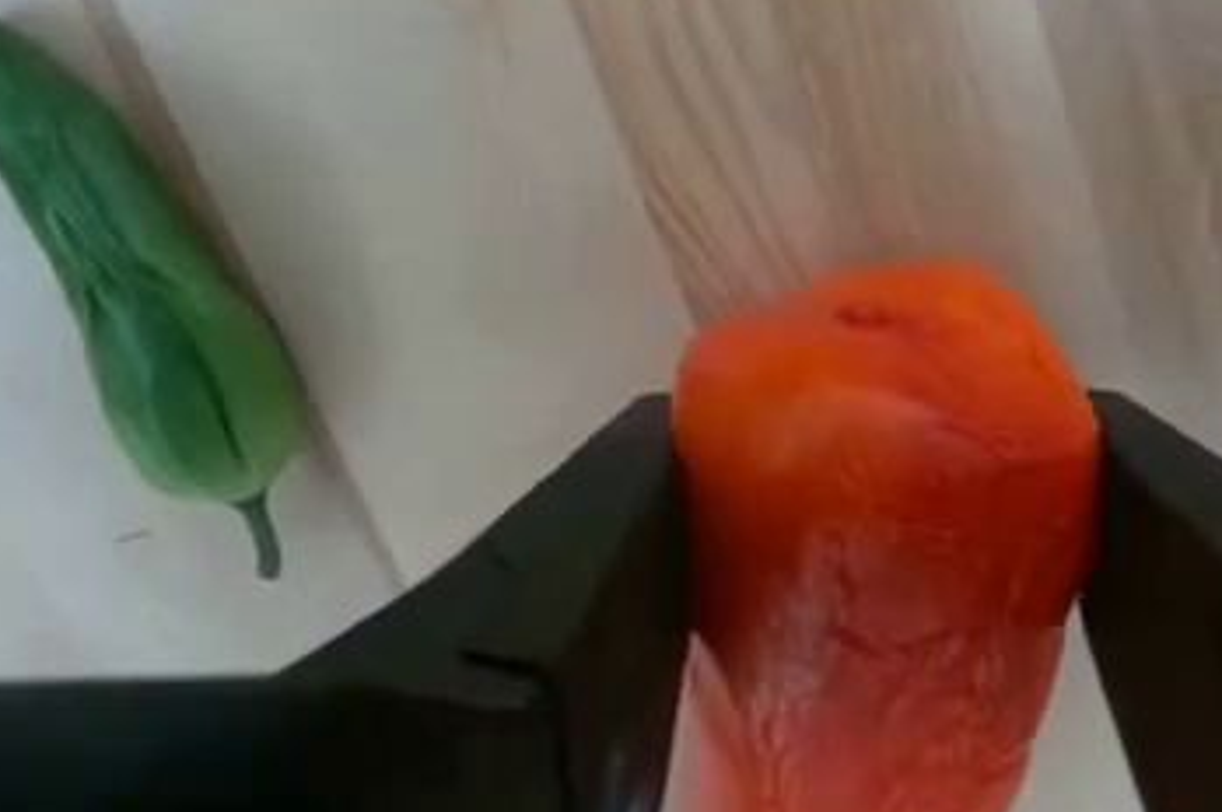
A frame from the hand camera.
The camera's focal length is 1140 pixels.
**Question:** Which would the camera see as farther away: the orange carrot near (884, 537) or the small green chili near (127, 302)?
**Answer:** small green chili

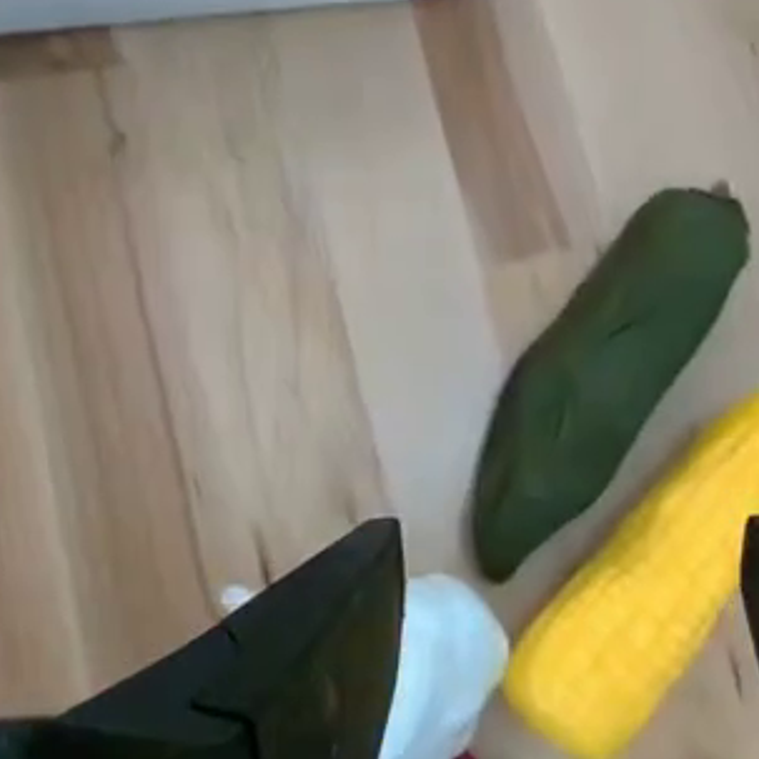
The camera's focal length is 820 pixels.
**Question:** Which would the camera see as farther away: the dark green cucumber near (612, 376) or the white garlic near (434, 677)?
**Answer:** dark green cucumber

